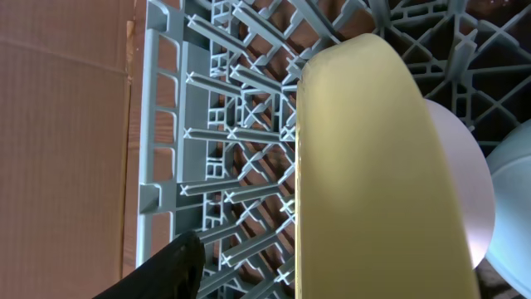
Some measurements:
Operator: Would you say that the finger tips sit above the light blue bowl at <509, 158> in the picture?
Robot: No.
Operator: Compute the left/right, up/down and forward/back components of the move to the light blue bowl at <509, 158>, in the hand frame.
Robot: Expressed in the hand's own frame, the displacement to the light blue bowl at <509, 158> is 13 centimetres to the right, 1 centimetre up and 5 centimetres forward.
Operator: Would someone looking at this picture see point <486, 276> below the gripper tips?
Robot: Yes.
